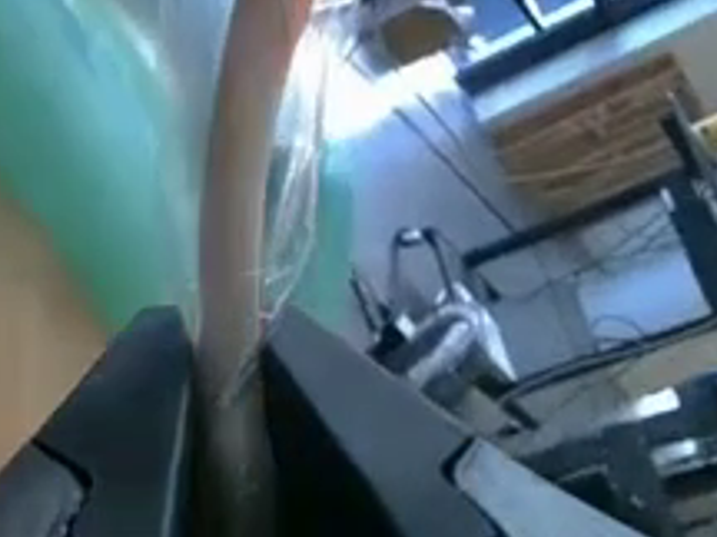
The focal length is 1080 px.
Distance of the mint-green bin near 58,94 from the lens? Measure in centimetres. about 35.1cm
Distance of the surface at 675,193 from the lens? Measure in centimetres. about 357.7cm
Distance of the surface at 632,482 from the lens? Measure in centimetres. about 296.4cm
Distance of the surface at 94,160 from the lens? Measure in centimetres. about 36.5cm
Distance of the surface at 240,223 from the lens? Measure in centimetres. about 9.9cm
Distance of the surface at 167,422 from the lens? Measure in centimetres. about 7.8cm
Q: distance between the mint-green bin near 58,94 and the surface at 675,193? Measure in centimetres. about 339.6cm
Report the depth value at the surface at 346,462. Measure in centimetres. about 7.4cm
